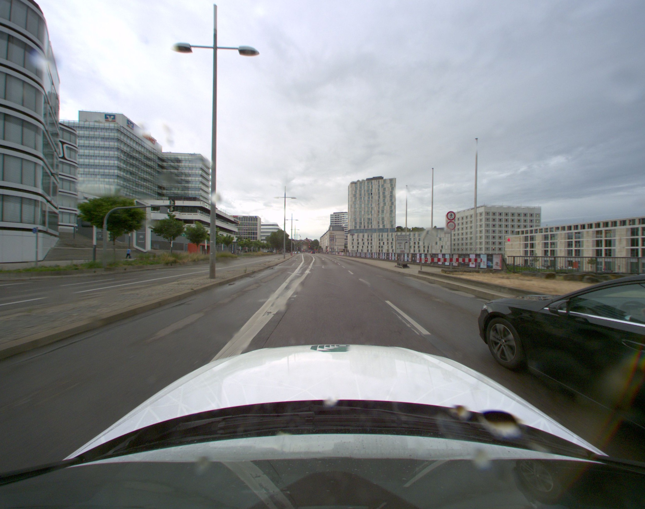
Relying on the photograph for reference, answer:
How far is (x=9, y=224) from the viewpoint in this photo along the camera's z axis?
21.4m

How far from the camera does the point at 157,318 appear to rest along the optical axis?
5697 millimetres

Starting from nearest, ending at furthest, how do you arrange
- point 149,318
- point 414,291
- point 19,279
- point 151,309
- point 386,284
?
point 149,318 < point 151,309 < point 414,291 < point 386,284 < point 19,279

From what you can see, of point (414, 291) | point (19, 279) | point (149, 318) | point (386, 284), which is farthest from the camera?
point (19, 279)

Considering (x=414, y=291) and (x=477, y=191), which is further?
(x=477, y=191)

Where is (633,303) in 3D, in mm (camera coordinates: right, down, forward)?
(2462, 400, 1939)

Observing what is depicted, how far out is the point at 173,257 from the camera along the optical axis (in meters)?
28.0

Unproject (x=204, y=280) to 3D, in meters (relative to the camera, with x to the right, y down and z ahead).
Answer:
(-5.43, 1.21, 10.65)

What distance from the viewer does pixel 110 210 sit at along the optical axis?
63.5 ft

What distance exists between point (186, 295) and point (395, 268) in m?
14.7

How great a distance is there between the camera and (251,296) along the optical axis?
326 inches

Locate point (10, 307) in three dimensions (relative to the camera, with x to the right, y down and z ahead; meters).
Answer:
(-9.14, 1.55, 6.96)

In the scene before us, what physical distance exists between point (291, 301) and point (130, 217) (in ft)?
74.3

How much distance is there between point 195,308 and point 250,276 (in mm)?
8513

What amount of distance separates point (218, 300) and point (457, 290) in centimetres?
846

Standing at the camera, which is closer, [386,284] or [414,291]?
[414,291]

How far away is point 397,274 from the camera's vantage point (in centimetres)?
1532

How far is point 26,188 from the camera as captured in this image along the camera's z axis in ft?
73.4

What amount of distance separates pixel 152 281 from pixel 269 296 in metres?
8.87

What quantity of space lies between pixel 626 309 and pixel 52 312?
31.1 feet

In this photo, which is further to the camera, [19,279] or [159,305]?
[19,279]

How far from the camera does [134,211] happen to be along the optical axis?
71.2ft

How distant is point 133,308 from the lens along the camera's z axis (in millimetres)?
6060
